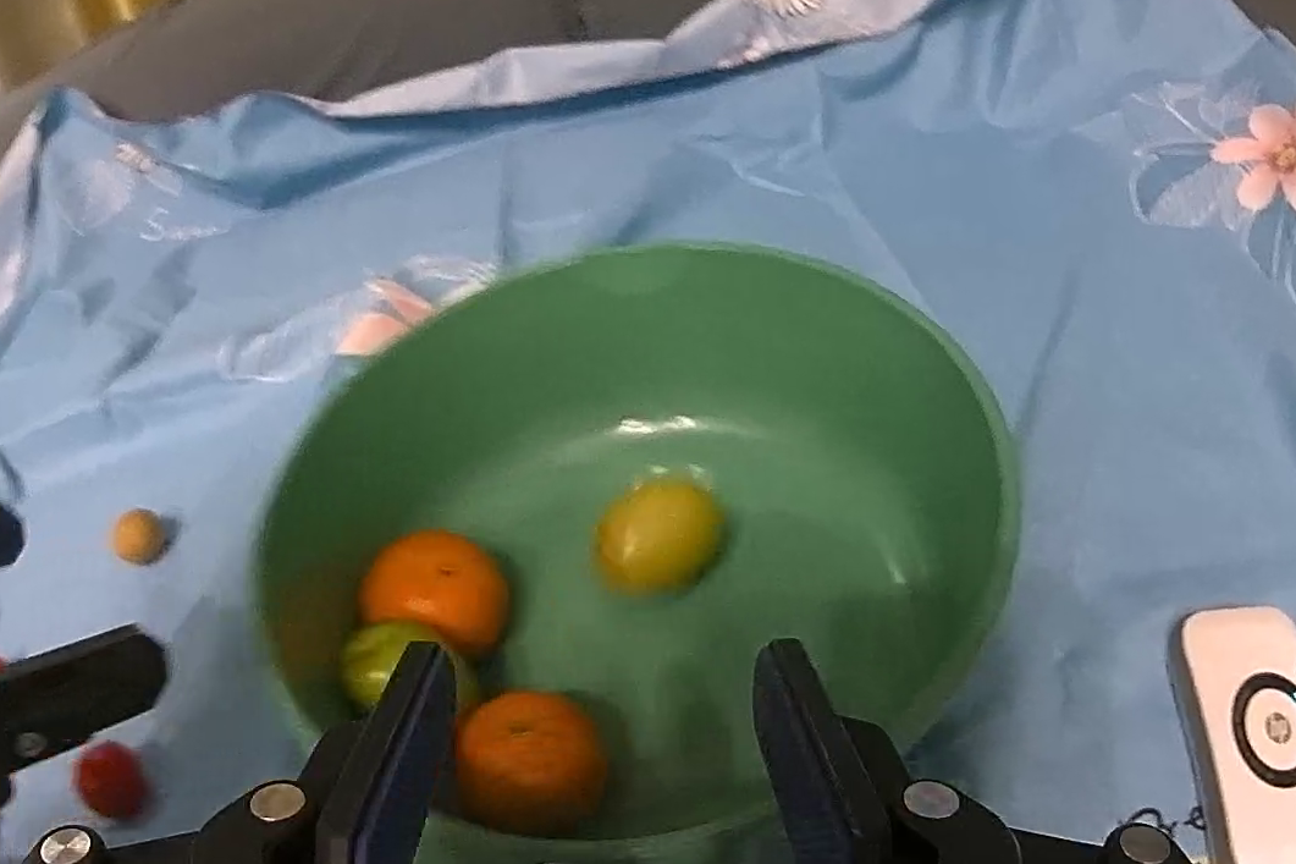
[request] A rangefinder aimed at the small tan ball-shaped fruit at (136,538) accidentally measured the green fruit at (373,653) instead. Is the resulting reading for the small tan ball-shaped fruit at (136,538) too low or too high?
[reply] too low
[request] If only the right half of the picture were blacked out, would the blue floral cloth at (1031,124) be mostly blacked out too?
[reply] yes
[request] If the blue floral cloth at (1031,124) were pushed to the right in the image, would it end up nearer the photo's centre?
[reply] no
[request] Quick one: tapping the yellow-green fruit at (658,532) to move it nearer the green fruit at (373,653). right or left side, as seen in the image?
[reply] right
